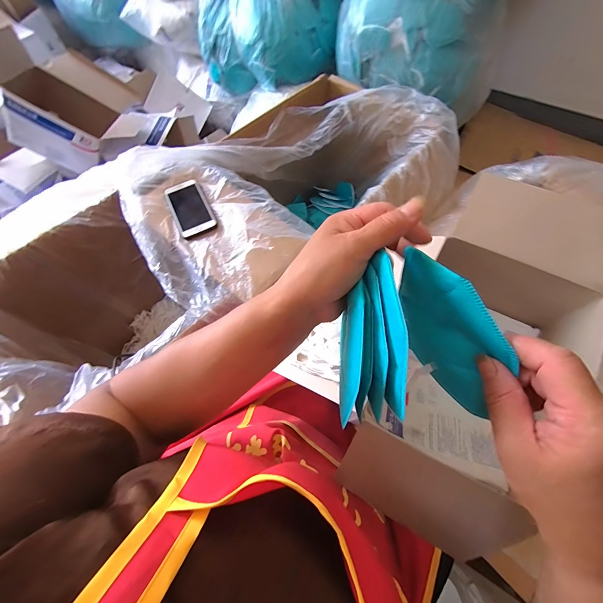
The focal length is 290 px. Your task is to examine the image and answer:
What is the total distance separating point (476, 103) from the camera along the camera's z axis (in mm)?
1190

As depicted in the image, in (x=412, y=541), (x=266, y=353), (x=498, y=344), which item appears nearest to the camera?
(x=498, y=344)

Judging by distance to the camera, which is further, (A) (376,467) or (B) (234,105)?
(B) (234,105)

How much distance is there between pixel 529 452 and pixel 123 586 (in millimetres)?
223

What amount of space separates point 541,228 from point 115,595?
1.686 ft

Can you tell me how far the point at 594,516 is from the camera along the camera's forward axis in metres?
0.153

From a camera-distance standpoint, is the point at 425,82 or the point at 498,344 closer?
the point at 498,344

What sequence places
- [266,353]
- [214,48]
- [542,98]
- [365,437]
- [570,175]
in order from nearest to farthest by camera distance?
1. [266,353]
2. [365,437]
3. [570,175]
4. [214,48]
5. [542,98]

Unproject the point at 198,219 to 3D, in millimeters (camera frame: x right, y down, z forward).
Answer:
(-226, -180, 641)

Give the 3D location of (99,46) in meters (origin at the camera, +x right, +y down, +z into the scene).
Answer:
(-1.212, -1.531, 1.748)

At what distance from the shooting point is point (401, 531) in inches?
15.04

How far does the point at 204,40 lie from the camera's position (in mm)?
1206

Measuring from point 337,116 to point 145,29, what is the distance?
1.176 meters

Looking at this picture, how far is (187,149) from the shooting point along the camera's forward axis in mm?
724

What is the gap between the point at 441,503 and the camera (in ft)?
1.002

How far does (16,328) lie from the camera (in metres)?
0.617

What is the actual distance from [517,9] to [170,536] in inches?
74.17

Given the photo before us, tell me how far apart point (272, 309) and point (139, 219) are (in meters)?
0.533

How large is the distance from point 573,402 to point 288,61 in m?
1.405

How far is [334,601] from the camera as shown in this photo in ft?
0.602

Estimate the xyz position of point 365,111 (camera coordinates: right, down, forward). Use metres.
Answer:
(0.194, -0.571, 0.876)

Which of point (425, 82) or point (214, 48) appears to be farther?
point (214, 48)

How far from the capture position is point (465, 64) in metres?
0.973
